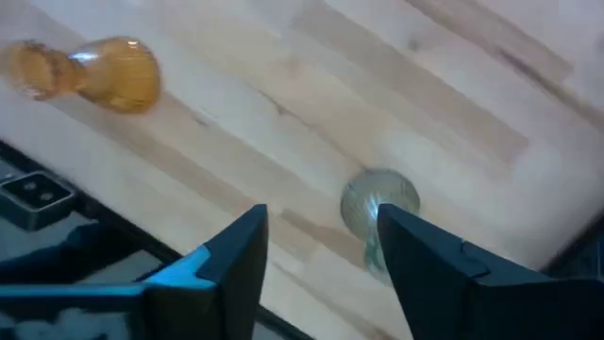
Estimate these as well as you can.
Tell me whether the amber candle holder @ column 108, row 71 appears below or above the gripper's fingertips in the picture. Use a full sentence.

The amber candle holder @ column 108, row 71 appears above the gripper's fingertips in the picture.

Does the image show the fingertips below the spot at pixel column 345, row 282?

No.

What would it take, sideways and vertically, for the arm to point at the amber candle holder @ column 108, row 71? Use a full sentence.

Lining up the fingers on the amber candle holder @ column 108, row 71 means moving them 6.4 in left and 1.7 in up.

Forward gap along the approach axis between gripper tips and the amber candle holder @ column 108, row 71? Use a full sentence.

The gripper's remaining advance to be level with the amber candle holder @ column 108, row 71 is 6.1 in.

